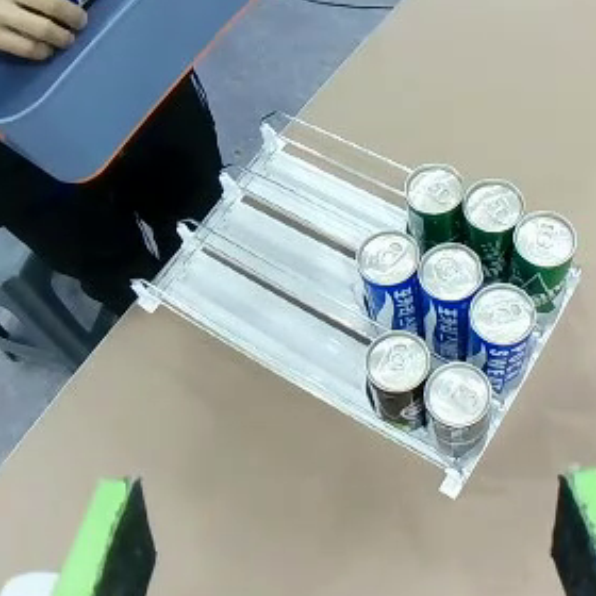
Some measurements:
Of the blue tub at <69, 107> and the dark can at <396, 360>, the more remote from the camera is the dark can.
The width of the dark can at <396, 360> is 4 centimetres.
